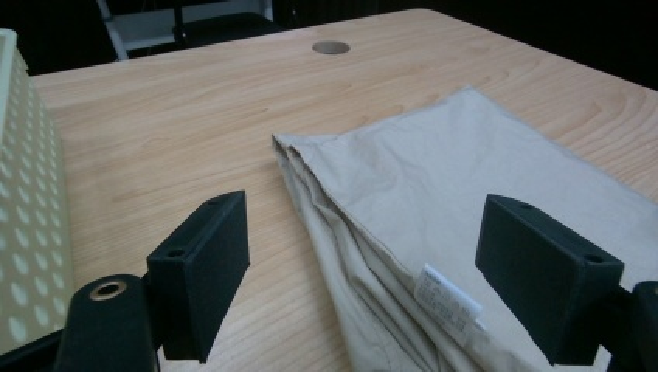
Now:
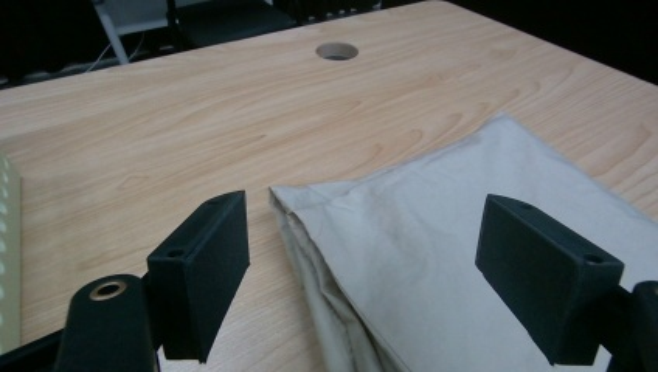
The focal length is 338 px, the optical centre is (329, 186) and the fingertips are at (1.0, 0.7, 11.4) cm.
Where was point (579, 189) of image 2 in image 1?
[527, 138]
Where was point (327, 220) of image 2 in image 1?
[318, 153]
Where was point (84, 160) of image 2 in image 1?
[113, 126]
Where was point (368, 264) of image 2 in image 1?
[351, 182]
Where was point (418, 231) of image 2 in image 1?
[391, 159]
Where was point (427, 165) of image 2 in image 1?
[401, 118]
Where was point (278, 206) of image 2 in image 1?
[279, 149]
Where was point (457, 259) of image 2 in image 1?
[423, 181]
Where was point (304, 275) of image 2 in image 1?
[301, 197]
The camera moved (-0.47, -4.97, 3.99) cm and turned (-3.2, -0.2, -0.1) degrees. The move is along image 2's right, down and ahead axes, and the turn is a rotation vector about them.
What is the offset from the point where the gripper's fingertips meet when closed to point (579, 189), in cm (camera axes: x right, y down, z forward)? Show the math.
Match in image 1: (527, 138)
Lens distortion: small
Without the rotation = (527, 138) rotated by (3.2, 0.2, 0.1) degrees = (531, 119)
Disparity in y = 119 - 189 = -70 px
Pixels from centre = 119 - 186 = -67 px
Depth = (focal length * move down - pixels from centre * move ahead) / disparity = (338 * (-4.97) - (-67) * 3.99) / (-70) = (-1679.86 - (-267.33)) / (-70) = -1412.53 / (-70) = 20.2 cm
Right of the camera: about 15.2 cm
Down from the camera: about 0.2 cm
Offset = (right, down, depth) - fingertips = (15.2, 0.2, 20.2) - (1.0, 0.7, 11.4) = (14.2, -0.5, 8.8) cm
Is that point where the fingertips would close? no
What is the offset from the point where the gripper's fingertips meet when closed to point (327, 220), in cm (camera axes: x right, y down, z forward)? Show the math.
Match in image 1: (318, 153)
Lens distortion: small
Without the rotation = (318, 153) rotated by (3.2, 0.2, 0.1) degrees = (319, 134)
Disparity in y = 134 - 220 = -86 px
Pixels from centre = 134 - 186 = -52 px
Depth = (focal length * move down - pixels from centre * move ahead) / disparity = (338 * (-4.97) - (-52) * 3.99) / (-86) = (-1679.86 - (-207.48)) / (-86) = -1472.38 / (-86) = 17.1 cm
Right of the camera = (x - centre x) * depth / focal length = (327 - 329) * 17.1 / 338 = -0.1 cm
Down from the camera = (y - centre y) * depth / focal length = (220 - 186) * 17.1 / 338 = 1.7 cm
Offset = (right, down, depth) - fingertips = (-0.1, 1.7, 17.1) - (1.0, 0.7, 11.4) = (-1.1, 1.0, 5.7) cm
Is that point where the fingertips would close? no
